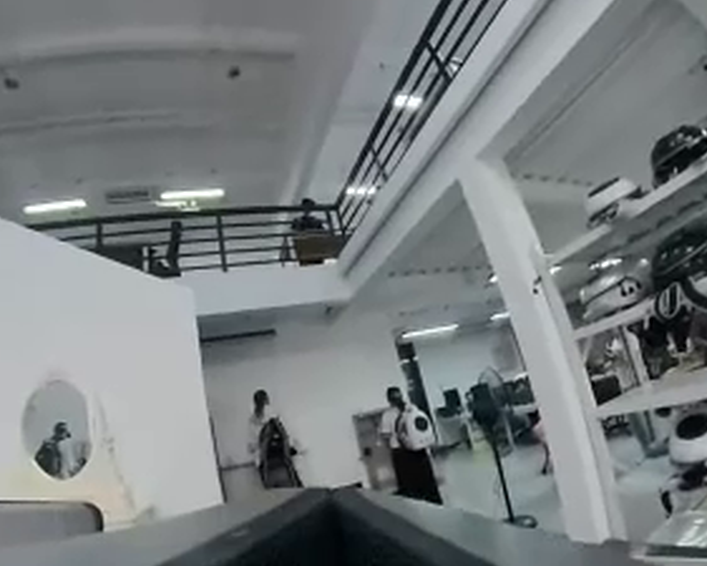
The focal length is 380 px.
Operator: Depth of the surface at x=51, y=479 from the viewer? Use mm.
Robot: Maybe 1647 mm.
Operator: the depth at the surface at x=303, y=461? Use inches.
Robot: Depth: 184.6 in.
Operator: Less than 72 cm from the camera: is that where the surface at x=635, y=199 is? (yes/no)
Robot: No
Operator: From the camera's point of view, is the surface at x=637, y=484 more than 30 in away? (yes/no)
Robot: Yes
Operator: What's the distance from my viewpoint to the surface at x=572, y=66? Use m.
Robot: About 1.659 m.
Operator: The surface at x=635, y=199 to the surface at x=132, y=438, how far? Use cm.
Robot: Roughly 297.5 cm in a straight line.
